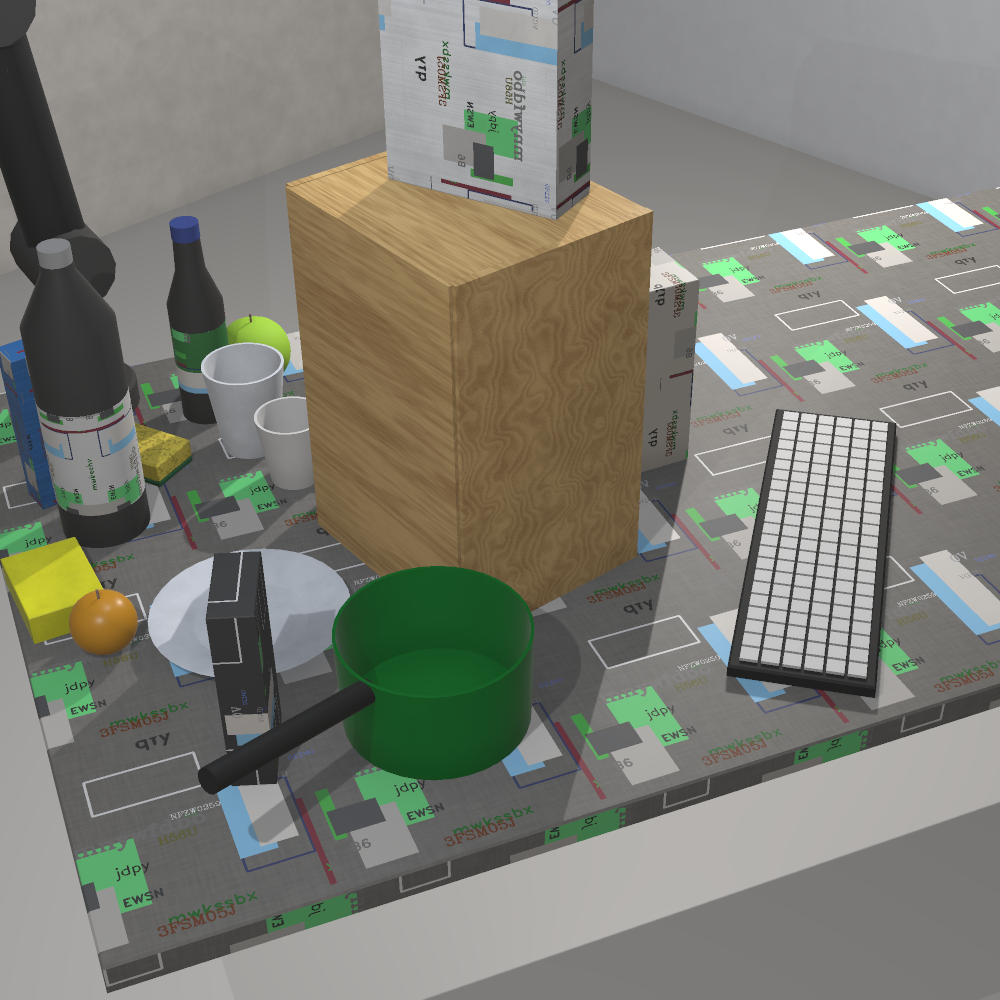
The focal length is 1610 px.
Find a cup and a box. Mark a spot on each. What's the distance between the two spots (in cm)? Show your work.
Cup: pixel (244, 397), depth ≈ 166.8 cm
Box: pixel (243, 655), depth ≈ 125.3 cm
Difference in the image plane ≈ 23.6 cm
Depth difference = 166.8 - 125.3 = 41.5 cm
Distance = √(difference in the image plane² + depth difference²) = √(23.6² + 41.5²) = 47.7 cm
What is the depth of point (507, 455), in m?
1.390
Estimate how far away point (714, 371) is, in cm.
186.0
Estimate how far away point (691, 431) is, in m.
1.759
